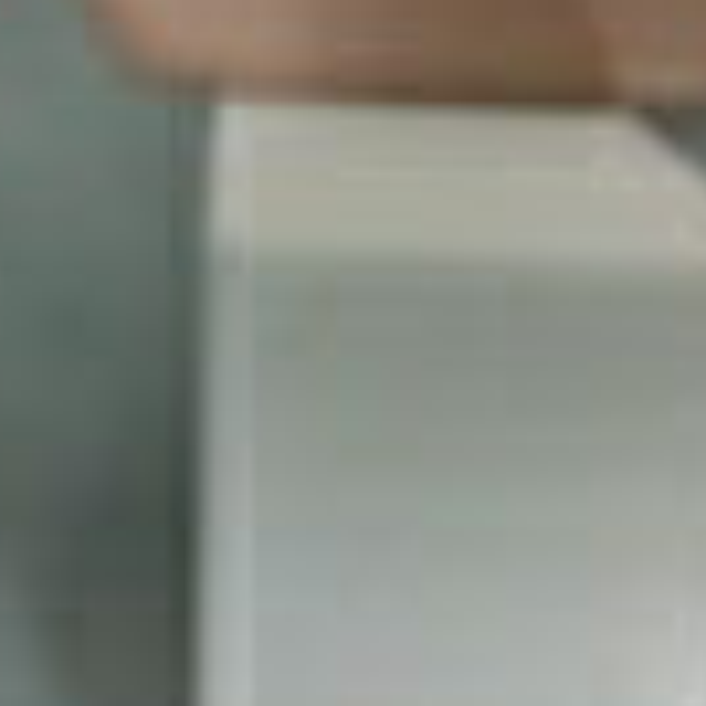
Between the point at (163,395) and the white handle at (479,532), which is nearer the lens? The white handle at (479,532).
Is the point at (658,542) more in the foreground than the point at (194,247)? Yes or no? Yes.
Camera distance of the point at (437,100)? 0.07 m.
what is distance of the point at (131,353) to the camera 0.10 m.
